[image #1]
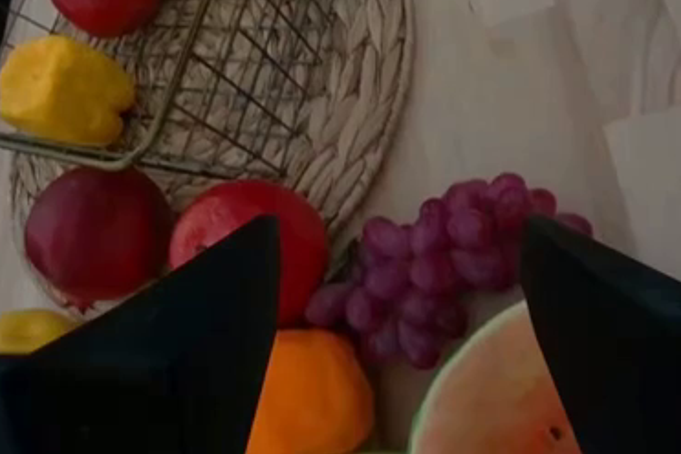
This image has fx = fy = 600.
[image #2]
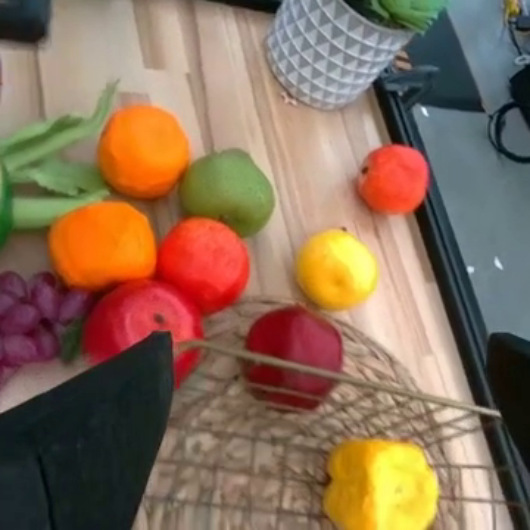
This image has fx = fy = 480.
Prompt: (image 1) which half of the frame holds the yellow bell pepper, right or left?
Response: left

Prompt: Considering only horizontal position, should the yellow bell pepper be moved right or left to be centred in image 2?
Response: left

